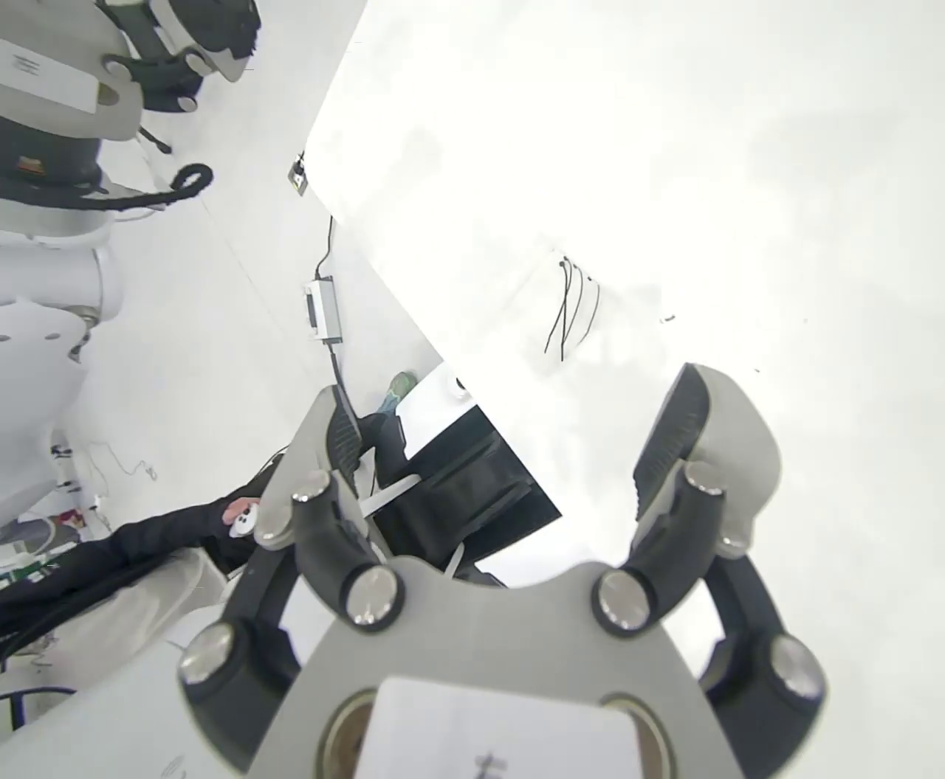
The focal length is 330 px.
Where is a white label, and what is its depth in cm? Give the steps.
Location: (428, 729)
Opposite edges: (368, 728), (635, 728)
Size in the image = 635 - 368 = 267 px
True size ≈ 3.5 cm
Depth = focal length * true size / size in the image = 330 * 3.5 / 267 = 4.3 cm
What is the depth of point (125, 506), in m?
2.847
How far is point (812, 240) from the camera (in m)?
0.234
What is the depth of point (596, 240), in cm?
29.8
